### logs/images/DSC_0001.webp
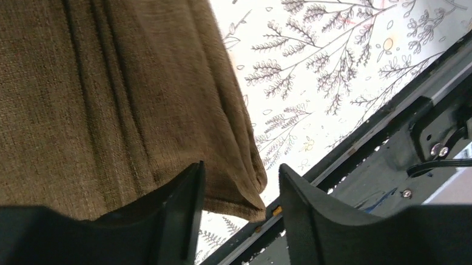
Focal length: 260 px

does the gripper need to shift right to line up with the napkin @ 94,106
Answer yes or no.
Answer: No
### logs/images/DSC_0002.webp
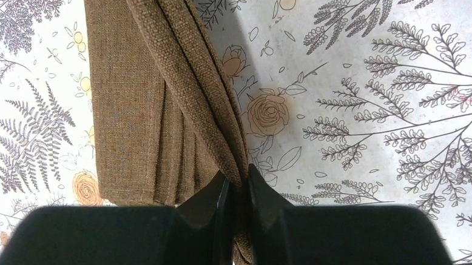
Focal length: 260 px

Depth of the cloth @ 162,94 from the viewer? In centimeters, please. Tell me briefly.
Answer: Looks like 16.9 centimeters.
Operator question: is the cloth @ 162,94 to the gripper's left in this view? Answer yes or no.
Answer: Yes
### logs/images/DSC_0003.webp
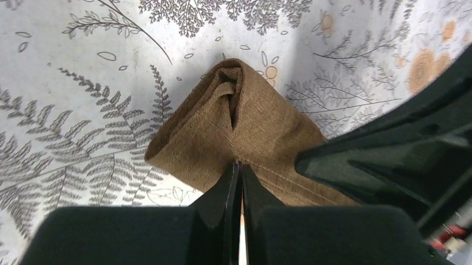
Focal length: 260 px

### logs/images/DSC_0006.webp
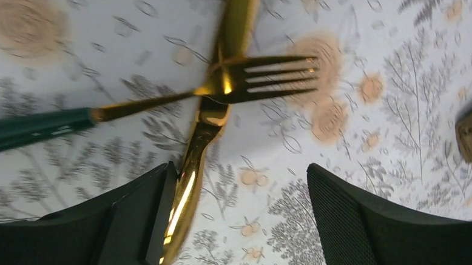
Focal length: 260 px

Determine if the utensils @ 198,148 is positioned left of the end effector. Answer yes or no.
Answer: Yes
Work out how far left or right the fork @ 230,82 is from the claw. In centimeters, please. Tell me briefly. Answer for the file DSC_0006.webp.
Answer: Probably 0.5 centimeters to the left.
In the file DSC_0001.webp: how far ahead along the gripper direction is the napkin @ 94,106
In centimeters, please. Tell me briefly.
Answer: About 0.9 centimeters along the axis.
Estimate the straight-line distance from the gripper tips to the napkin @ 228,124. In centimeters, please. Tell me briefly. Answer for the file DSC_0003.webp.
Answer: Around 2.5 centimeters, I'd say.
